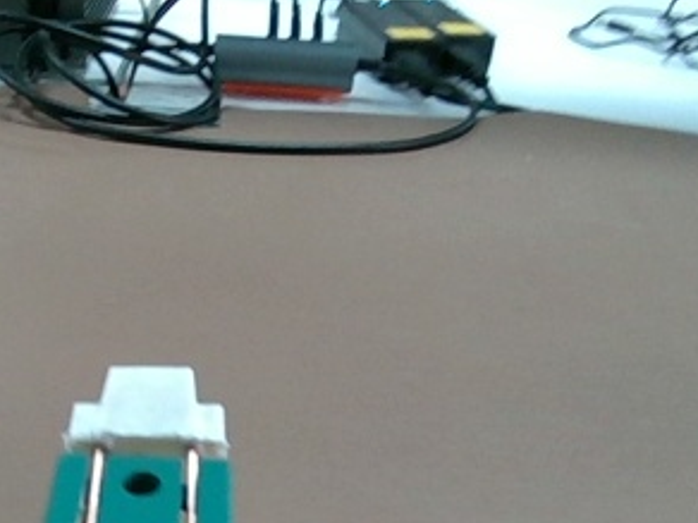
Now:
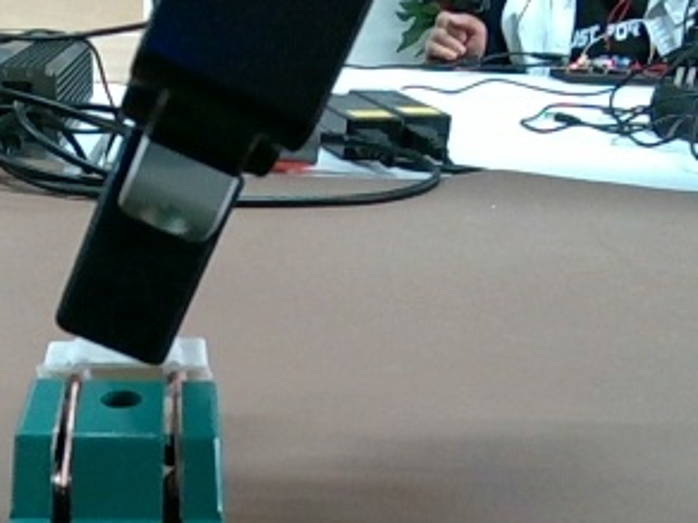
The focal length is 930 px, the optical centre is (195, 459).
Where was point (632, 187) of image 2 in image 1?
[675, 134]
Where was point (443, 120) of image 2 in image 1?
[486, 41]
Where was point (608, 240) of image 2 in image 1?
[642, 206]
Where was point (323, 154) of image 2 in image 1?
[359, 77]
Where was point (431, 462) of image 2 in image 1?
[436, 492]
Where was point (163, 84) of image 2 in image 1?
moved
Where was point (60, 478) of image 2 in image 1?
out of view
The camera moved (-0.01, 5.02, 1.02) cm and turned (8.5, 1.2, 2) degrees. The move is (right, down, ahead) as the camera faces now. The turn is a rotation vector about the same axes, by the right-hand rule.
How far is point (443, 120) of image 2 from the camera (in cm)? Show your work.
In image 1: (486, 41)
Lens distortion: small
Corrected for the turn = (486, 41) rotated by (-8.5, -1.2, -2) degrees = (438, 191)
Parallax in y = 191 - 120 = 71 px
Pixels from centre = 191 - 459 = -268 px
Depth = (focal length * move down - pixels from centre * move ahead) / parallax = (930 * 5.02 - (-268) * 1.02) / 71 = (4668.6 - (-273.36)) / 71 = 4941.96 / 71 = 69.6 cm
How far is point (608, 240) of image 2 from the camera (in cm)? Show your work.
In image 1: (642, 206)
Lens distortion: small
Corrected for the turn = (642, 206) rotated by (-8.5, -1.2, -2) degrees = (599, 337)
Parallax in y = 337 - 240 = 97 px
Pixels from centre = 337 - 459 = -122 px
Depth = (focal length * move down - pixels from centre * move ahead) / parallax = (930 * 5.02 - (-122) * 1.02) / 97 = (4668.6 - (-124.44)) / 97 = 4793.04 / 97 = 49.4 cm
